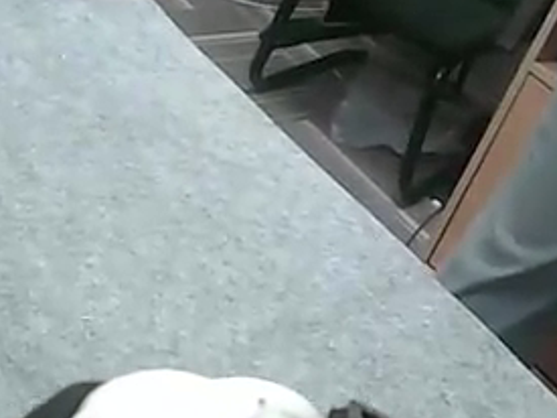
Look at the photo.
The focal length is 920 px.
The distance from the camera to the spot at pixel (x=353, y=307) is 579 mm.
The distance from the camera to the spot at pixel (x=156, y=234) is 578 mm.
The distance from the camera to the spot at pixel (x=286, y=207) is 633 mm.
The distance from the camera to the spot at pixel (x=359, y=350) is 551 mm.
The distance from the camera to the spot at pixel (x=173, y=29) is 761 mm.
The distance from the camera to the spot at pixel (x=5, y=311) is 501 mm.
